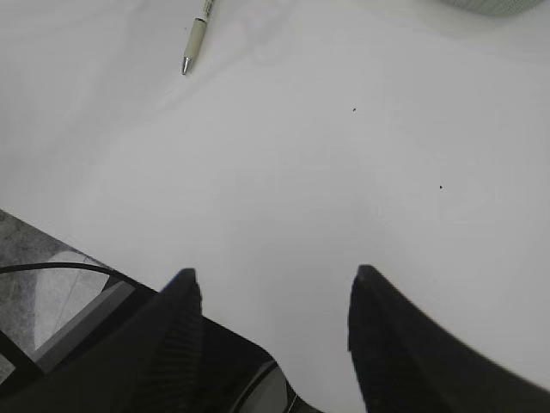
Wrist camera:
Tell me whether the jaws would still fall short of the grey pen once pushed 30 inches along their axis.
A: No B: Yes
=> A
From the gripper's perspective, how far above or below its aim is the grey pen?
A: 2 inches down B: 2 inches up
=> B
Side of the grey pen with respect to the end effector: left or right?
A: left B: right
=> A
